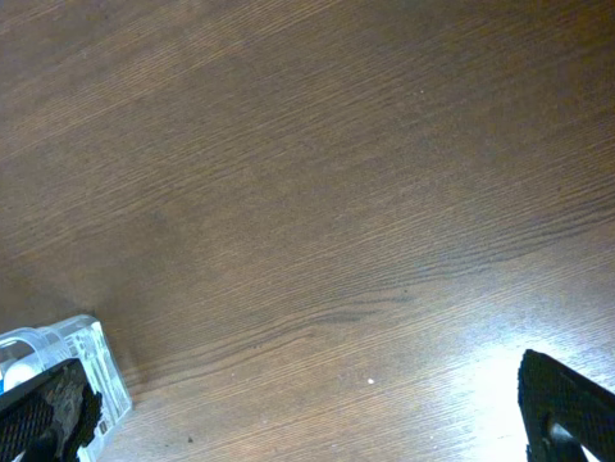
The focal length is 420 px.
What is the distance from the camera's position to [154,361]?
401mm

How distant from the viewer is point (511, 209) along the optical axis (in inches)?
14.91

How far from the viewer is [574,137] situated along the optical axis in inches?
14.69

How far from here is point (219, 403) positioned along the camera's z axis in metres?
0.40

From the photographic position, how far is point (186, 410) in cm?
40.2

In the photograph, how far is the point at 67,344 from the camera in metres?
0.34

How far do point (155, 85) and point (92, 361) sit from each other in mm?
261

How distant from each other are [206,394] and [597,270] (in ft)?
1.24

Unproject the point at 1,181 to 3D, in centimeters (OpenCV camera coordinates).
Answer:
(-30.7, -5.0, 39.9)

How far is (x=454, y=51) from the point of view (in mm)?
374

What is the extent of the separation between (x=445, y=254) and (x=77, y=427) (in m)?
0.34

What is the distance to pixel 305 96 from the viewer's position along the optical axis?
38.1 centimetres

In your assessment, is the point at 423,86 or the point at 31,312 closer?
the point at 423,86

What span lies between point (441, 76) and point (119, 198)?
0.32 metres

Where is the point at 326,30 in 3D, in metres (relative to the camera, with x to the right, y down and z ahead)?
(0.017, -0.183, 0.378)

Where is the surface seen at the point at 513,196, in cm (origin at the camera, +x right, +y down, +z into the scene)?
(18.3, -3.0, 37.8)

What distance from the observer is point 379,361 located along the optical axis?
39.1cm

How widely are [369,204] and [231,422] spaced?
249 millimetres

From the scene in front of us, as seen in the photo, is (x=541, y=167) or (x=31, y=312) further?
(x=31, y=312)

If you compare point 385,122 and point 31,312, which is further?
point 31,312

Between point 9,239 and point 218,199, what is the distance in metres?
0.22
